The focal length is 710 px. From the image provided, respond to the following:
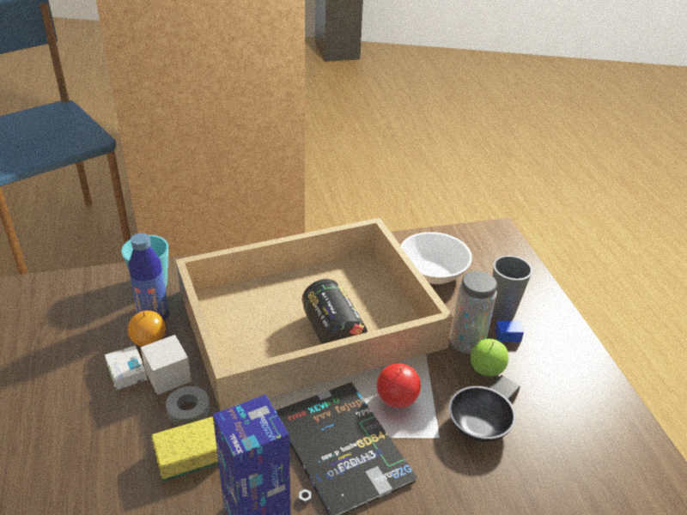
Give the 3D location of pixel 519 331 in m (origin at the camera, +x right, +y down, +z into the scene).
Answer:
(0.305, 0.128, 1.228)

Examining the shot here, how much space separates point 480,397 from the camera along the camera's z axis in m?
1.12

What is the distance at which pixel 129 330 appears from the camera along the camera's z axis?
1.18 m

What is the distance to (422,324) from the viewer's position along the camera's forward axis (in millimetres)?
1162

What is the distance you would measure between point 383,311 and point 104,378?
0.49m

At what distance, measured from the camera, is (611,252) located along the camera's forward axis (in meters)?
2.78

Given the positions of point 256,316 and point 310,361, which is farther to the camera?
point 256,316

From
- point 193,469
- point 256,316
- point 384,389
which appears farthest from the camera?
point 256,316

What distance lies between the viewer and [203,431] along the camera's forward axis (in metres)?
1.03

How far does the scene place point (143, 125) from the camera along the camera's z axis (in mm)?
2118

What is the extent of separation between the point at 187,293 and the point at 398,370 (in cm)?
38.1

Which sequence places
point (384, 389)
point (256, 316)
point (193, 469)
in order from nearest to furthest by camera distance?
point (193, 469), point (384, 389), point (256, 316)

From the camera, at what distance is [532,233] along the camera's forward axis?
112.74 inches

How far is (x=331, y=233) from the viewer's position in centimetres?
135.4

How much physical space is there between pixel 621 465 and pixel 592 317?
150.9cm

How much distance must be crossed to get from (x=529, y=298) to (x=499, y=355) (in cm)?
23.1

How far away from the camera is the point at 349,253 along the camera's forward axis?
1.40 meters

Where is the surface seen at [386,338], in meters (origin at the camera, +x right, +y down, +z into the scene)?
(0.070, 0.131, 1.148)

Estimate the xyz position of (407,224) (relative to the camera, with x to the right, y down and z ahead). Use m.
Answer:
(0.259, -0.134, 2.880)

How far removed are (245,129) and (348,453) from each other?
1389 mm

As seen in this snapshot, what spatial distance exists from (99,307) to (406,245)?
585mm

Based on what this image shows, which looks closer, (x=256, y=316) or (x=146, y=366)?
(x=146, y=366)
